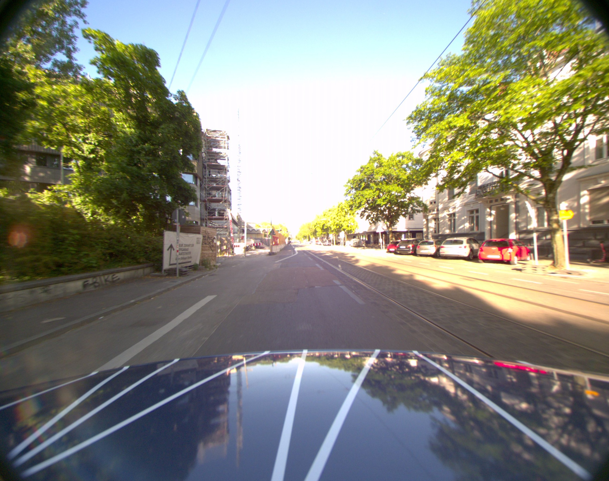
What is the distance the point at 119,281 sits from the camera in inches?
307

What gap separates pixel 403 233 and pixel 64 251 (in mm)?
44812

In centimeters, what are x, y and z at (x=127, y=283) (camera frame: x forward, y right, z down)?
(821, -683, 156)

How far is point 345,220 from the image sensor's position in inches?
1882

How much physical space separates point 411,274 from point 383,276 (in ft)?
4.80

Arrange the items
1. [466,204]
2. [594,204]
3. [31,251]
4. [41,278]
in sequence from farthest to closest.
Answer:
1. [466,204]
2. [594,204]
3. [31,251]
4. [41,278]

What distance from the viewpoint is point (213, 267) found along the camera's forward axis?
13.7 metres

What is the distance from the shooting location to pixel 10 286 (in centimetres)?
550

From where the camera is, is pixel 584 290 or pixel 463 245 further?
pixel 463 245

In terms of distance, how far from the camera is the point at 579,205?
1304cm

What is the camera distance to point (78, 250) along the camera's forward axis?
7473 millimetres

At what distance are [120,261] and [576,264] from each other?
23928mm

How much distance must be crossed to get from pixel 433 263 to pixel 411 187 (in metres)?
9.83

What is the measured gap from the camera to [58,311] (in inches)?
207

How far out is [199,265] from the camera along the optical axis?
12.8 m

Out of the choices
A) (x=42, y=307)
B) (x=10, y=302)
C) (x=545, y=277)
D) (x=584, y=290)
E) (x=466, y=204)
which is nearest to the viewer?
(x=10, y=302)

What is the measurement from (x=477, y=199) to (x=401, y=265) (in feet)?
36.8

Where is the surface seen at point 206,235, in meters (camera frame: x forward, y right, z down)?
(13.35, -6.18, -0.46)

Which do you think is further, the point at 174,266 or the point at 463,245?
the point at 463,245

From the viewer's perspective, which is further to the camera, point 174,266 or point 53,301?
point 174,266

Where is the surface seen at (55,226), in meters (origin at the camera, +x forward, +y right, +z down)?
(6.85, -8.01, -0.53)

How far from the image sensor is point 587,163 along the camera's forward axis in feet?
41.5

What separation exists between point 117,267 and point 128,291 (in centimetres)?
220
